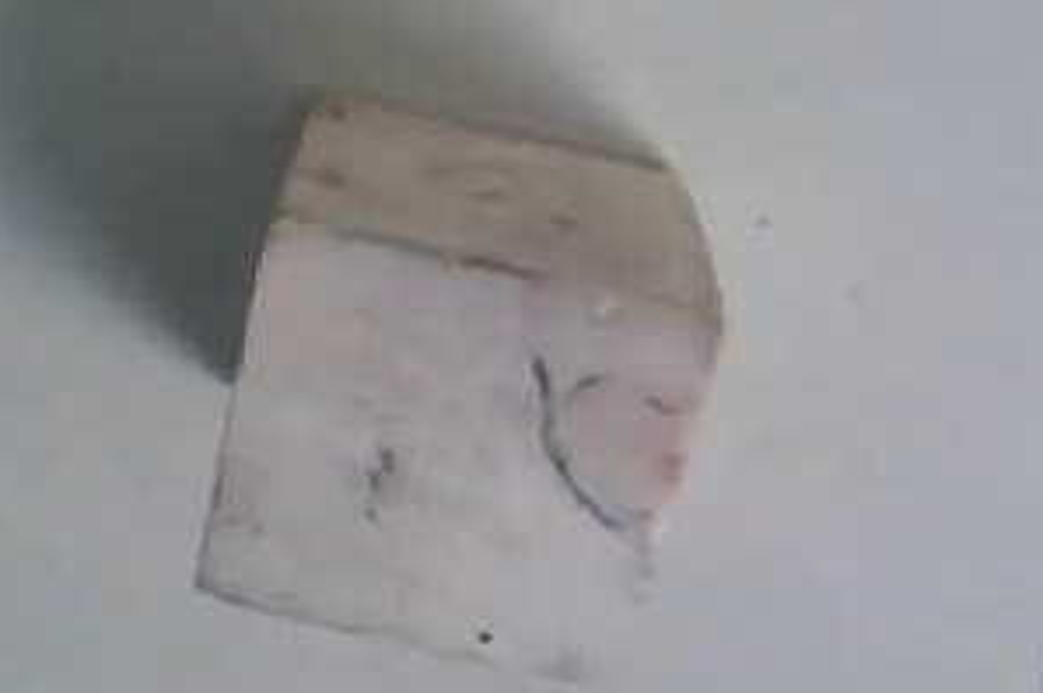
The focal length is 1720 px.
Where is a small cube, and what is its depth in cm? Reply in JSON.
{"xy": [481, 334], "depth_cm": 14.9}
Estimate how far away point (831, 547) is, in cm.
20.7
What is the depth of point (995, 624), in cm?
21.1
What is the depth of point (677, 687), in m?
0.21
